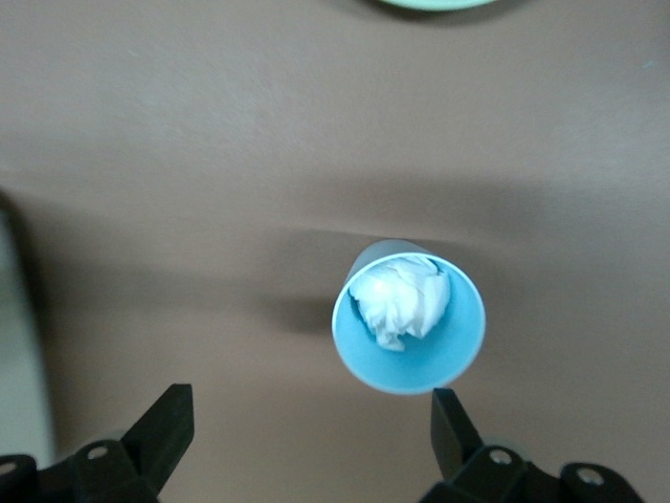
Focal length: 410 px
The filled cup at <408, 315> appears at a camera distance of 248 millimetres.
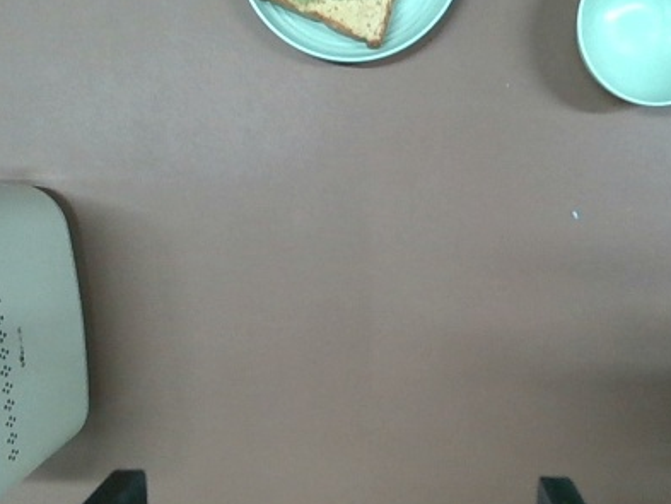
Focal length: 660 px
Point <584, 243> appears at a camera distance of 601 millimetres.
